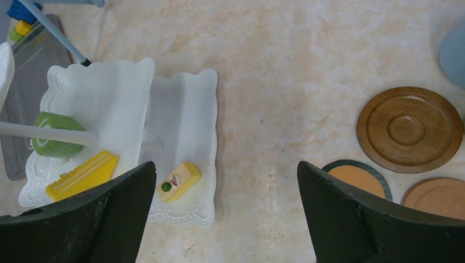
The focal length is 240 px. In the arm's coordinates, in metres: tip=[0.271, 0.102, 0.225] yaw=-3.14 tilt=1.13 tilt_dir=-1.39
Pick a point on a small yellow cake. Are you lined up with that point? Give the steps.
Small yellow cake: pixel (183, 177)
Spot straight below the gripper: (279, 178)
Offset right in the picture: about -0.136 m
Offset up in the picture: about 0.001 m
Picture right, in the arm's axes = (cos(yaw), sin(yaw)) = (cos(-3.14), sin(-3.14)) = (-1.000, -0.002)
Picture up, in the arm's axes = (-sin(yaw), cos(yaw)) = (0.002, -1.000)
Move = offset right * picture right + offset up * picture up = -0.136 * (-1.000, -0.002) + 0.001 * (0.002, -1.000) = (0.136, -0.001) m
New position = tip + move = (0.271, 0.102) + (0.136, -0.001) = (0.407, 0.101) m
Distance to move = sqrt(0.136^2 + (-0.001)^2) = 0.136 m
Lined up (within 0.02 m)? 0.136 >= 0.02, so no
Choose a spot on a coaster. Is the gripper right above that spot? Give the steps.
Coaster: pixel (409, 123)
Spot straight below the gripper: (279, 178)
Offset right in the picture: about 0.167 m
Offset up in the picture: about 0.066 m
Picture right, in the arm's axes = (cos(yaw), sin(yaw)) = (cos(-3.14), sin(-3.14)) = (-1.000, -0.002)
Picture up, in the arm's axes = (-sin(yaw), cos(yaw)) = (0.002, -1.000)
Move = offset right * picture right + offset up * picture up = 0.167 * (-1.000, -0.002) + 0.066 * (0.002, -1.000) = (-0.167, -0.066) m
New position = tip + move = (0.271, 0.102) + (-0.167, -0.066) = (0.104, 0.036) m
Distance to move = sqrt((-0.167)^2 + (-0.066)^2) = 0.180 m
Lined up (within 0.02 m)? 0.180 >= 0.02, so no
